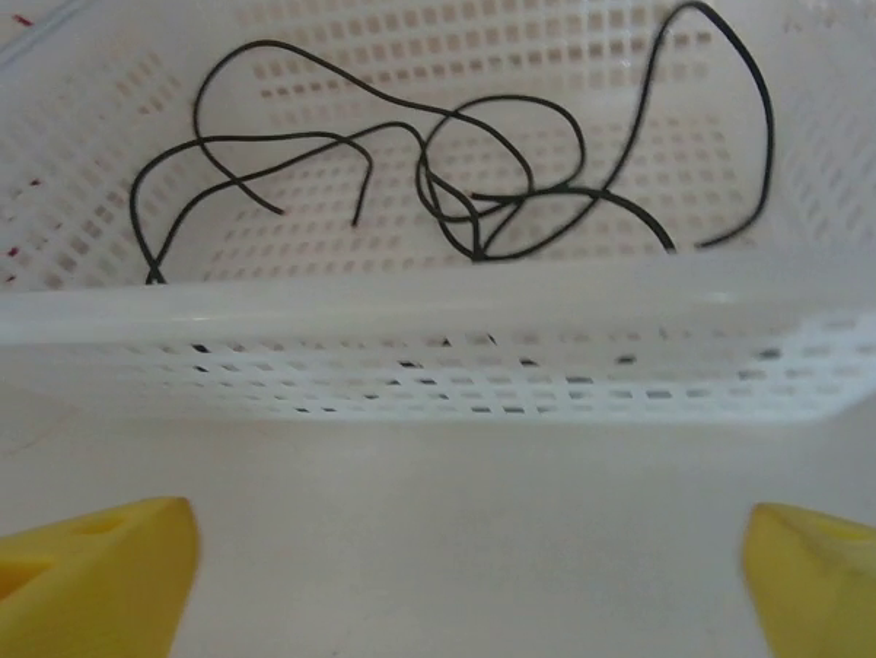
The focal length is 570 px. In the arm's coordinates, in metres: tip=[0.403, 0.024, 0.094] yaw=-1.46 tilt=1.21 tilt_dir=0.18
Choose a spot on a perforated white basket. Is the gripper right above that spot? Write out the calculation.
Perforated white basket: pixel (299, 315)
Spot straight below the gripper: (524, 650)
Offset right in the image ≈ -0.030 m
Offset up in the image ≈ 0.036 m
Image right, in the arm's axes = (cos(yaw), sin(yaw)) = (cos(-1.46), sin(-1.46)) = (0.111, -0.994)
Image up, in the arm's axes = (-sin(yaw), cos(yaw)) = (0.994, 0.111)
Move = offset right × image right + offset up × image up = -0.030 × (0.111, -0.994) + 0.036 × (0.994, 0.111) = (0.032, 0.034) m
Goal = tip + move = (0.403, 0.024) + (0.032, 0.034) = (0.435, 0.058) m
Length of the move = √(0.032² + 0.034²) = 0.047 m
Lined up (within 0.02 m)? 0.047 ≥ 0.02, so no
